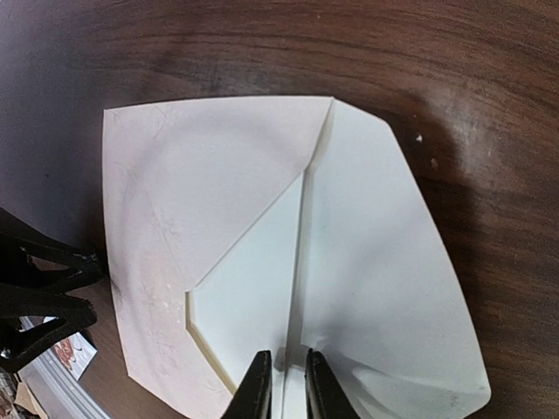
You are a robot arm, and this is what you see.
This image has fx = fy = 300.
whats the distance gripper tips -> the envelope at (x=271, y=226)
approx. 4.9 centimeters
